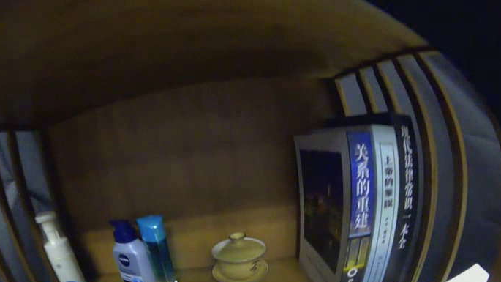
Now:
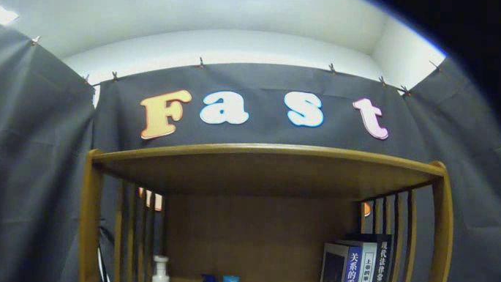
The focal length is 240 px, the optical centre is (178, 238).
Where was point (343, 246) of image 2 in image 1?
[334, 134]
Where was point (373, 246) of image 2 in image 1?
[389, 132]
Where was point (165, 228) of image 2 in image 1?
[52, 169]
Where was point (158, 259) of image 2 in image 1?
[40, 219]
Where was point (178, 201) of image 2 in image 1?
[62, 128]
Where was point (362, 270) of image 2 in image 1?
[380, 177]
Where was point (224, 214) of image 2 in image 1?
[122, 125]
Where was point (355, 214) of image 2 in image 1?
[330, 97]
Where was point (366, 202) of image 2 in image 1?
[342, 78]
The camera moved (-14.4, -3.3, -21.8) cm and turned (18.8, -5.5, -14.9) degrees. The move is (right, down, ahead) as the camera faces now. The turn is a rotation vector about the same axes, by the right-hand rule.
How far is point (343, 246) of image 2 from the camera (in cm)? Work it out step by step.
Same point in image 1: (334, 134)
Lens distortion: too large to triangulate
Estimated depth ≈ 41.8 cm
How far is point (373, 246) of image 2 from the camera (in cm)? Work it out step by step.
Same point in image 1: (389, 132)
Lens distortion: too large to triangulate
Estimated depth ≈ 36.4 cm
